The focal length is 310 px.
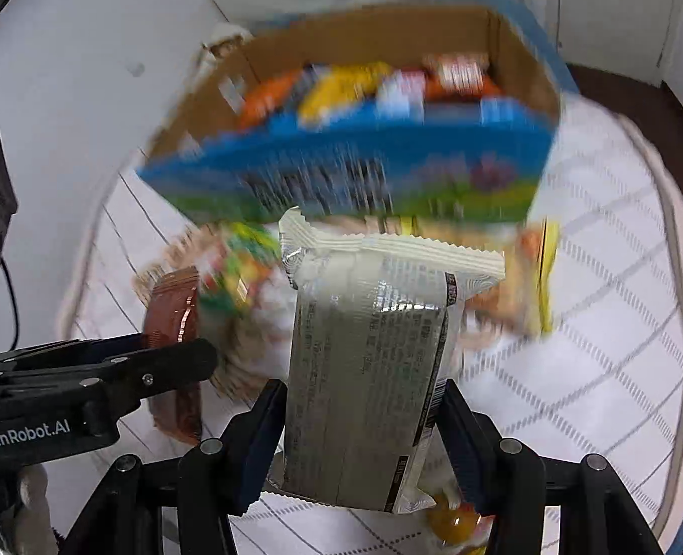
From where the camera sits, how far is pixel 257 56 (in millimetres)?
336

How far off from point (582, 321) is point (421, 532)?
0.712 feet

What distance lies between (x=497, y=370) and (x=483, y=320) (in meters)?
0.041

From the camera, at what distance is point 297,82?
1.199 ft

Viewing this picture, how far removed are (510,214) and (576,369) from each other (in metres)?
0.136

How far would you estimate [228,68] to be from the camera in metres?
0.349

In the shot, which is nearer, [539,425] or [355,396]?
[355,396]

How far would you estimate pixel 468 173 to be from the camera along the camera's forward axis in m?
0.185

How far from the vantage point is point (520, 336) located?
209 millimetres

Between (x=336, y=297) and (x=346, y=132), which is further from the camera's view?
(x=346, y=132)

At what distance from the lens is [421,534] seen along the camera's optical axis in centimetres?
18.2

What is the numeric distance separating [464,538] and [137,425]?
39.5 centimetres

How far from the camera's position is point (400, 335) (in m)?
0.084

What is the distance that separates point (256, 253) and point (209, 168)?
0.110 meters

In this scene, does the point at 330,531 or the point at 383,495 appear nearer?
the point at 383,495

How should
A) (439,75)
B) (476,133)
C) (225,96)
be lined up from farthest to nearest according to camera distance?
(225,96), (439,75), (476,133)

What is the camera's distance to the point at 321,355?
0.087 metres

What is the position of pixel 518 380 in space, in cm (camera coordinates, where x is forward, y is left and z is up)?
(20.0, -13.5, -7.7)

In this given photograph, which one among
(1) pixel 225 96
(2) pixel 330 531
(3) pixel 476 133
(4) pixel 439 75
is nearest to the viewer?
(3) pixel 476 133

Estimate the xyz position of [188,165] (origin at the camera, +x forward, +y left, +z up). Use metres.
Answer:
(0.214, 0.122, 0.090)

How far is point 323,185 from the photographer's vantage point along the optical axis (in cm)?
22.7

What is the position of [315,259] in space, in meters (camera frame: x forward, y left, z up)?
(0.094, 0.008, 0.006)

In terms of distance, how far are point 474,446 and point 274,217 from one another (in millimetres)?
258
